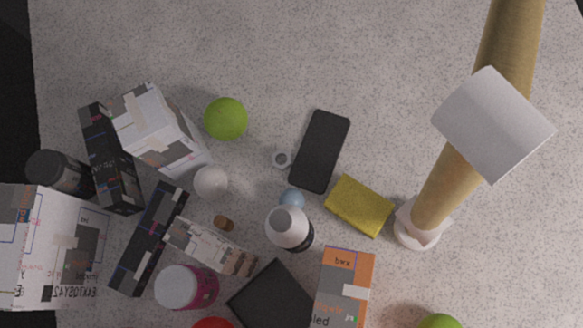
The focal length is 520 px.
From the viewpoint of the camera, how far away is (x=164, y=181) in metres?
0.883

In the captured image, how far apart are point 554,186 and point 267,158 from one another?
18.57 inches

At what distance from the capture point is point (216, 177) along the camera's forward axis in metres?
0.857

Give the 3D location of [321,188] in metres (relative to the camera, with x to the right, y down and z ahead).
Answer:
(0.051, 0.040, 0.872)

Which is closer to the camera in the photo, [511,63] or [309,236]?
[511,63]

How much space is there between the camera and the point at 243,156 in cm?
91.4

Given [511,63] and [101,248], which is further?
[101,248]

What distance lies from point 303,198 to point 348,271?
0.307 m

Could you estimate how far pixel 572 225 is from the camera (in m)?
0.808

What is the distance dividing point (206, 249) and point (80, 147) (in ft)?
1.347

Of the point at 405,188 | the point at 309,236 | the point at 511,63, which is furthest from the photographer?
the point at 405,188

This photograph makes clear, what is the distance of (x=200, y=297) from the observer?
77.2cm

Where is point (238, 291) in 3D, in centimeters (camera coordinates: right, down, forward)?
(-8.3, 20.1, 84.0)

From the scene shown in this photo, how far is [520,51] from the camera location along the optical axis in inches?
14.20

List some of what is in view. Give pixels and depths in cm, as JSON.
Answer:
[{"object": "ball", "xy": [291, 197], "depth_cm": 84.0}, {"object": "bottle", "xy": [290, 228], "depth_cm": 71.6}, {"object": "box", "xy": [158, 132], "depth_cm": 71.7}]

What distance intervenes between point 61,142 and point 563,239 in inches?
34.44

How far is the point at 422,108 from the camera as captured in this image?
889 mm

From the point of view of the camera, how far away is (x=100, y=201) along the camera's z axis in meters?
0.832
